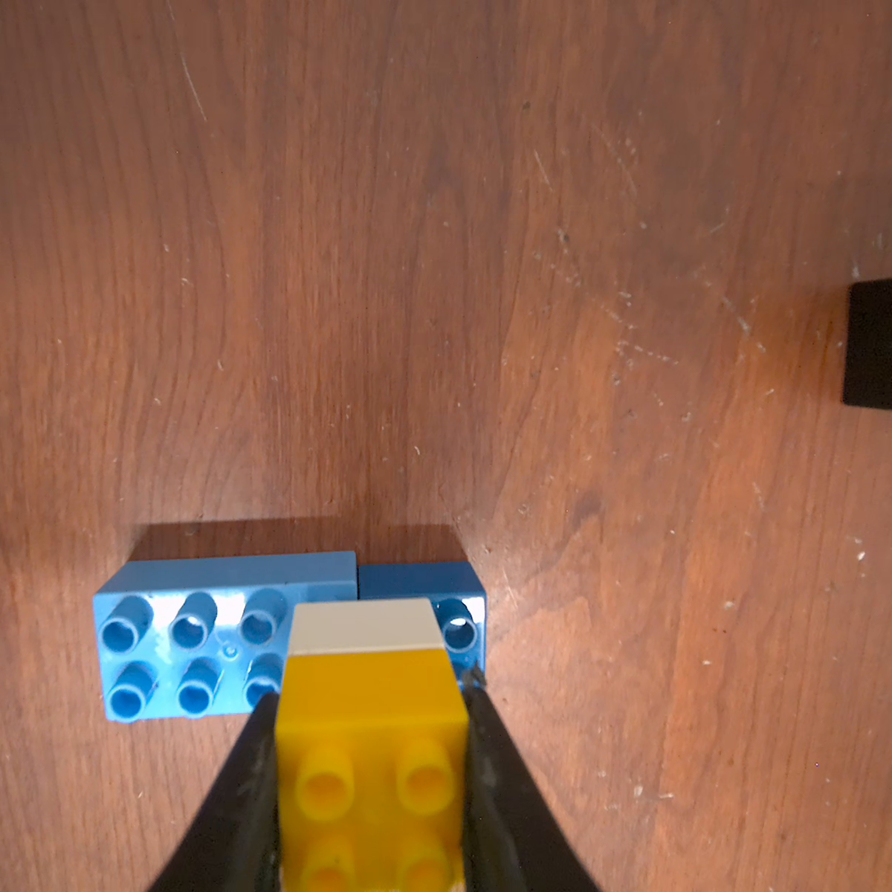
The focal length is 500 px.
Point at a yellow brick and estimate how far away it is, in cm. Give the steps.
Location: (370, 726)
Endpoints: (279, 770), (462, 770)
Size in pixels = 462 - 279 = 183 px
Actual size ≈ 2.8 cm
Distance = focal length · actual size / size in pixels = 500 · 2.8 / 183 = 7.7 cm
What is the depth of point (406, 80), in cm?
12.3
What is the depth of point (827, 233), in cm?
13.6
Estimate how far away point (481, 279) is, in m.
0.131
